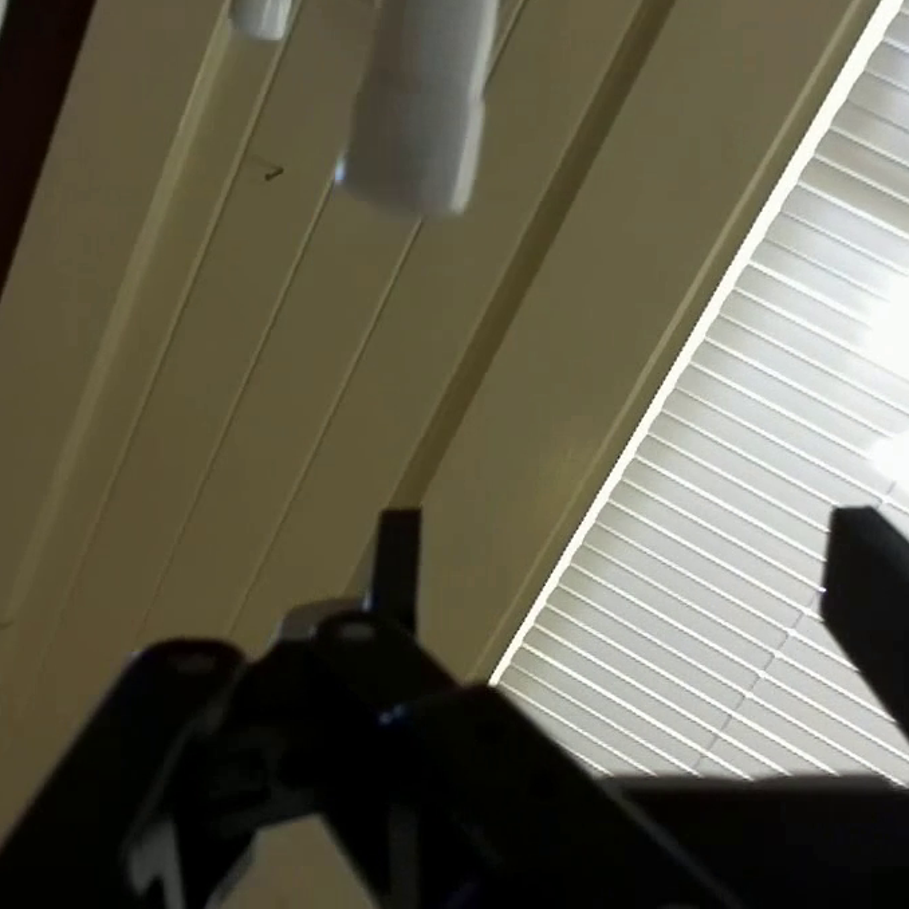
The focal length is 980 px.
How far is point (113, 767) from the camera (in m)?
0.095
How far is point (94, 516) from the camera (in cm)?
95.9
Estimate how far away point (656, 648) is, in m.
0.818
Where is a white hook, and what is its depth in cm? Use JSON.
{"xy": [417, 119], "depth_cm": 13.1}
